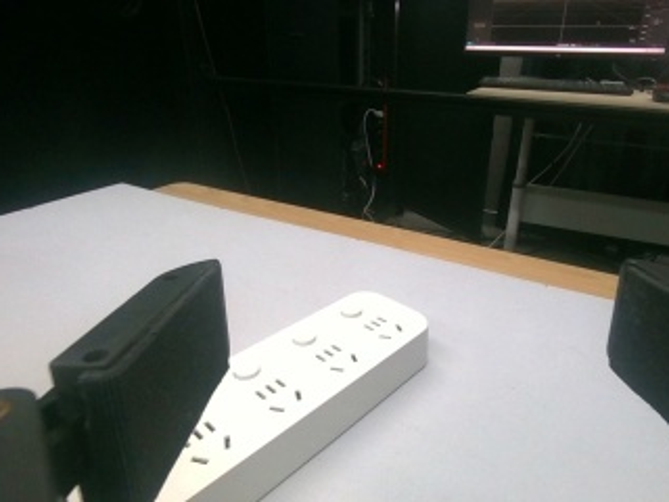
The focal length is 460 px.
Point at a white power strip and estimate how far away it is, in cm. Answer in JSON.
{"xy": [312, 377], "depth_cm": 25.4}
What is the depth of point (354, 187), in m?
2.103
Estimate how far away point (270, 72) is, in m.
1.578
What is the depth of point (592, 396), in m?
0.289
